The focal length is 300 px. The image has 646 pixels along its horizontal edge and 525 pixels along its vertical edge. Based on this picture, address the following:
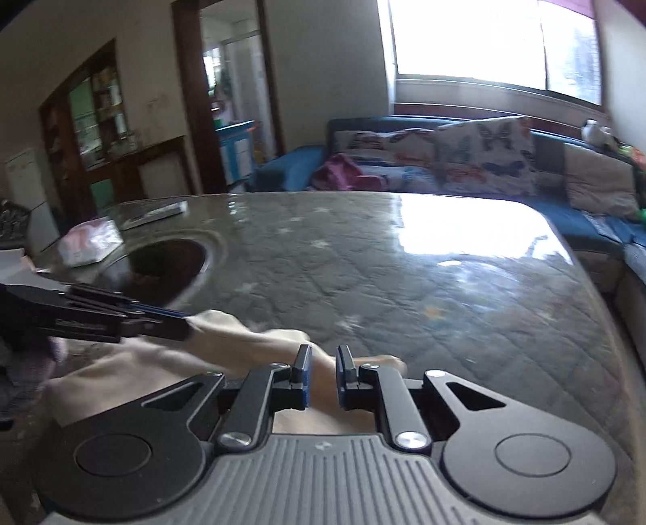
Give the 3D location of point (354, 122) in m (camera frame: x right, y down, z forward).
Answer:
(0.199, -0.990, 1.678)

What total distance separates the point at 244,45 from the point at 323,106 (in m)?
2.834

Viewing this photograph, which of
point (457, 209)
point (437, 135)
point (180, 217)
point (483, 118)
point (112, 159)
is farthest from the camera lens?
point (112, 159)

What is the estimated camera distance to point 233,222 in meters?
0.492

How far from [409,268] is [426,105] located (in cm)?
203.8

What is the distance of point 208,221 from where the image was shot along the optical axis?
0.517 m

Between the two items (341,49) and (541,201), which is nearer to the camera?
(541,201)

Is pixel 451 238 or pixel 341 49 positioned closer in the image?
pixel 451 238

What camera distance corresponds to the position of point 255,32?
9.620 ft

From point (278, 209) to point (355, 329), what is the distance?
1.062 feet

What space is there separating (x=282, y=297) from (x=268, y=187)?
1082 millimetres

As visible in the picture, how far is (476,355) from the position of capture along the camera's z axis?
0.209 metres

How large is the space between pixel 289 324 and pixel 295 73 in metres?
2.018

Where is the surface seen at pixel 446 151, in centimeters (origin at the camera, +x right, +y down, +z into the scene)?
(69.9, -73.5, 147.8)

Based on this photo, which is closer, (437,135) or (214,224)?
(214,224)

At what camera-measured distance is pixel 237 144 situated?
9.947 ft

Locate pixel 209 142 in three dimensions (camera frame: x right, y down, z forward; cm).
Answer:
(-98.9, -122.0, 230.0)

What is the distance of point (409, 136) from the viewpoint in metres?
1.522

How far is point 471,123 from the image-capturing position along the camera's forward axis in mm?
1371

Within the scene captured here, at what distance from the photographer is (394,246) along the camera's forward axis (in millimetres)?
359

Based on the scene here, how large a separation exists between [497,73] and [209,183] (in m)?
2.717

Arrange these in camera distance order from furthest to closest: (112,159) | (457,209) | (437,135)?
(112,159) > (437,135) > (457,209)

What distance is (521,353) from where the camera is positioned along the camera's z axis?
0.200m
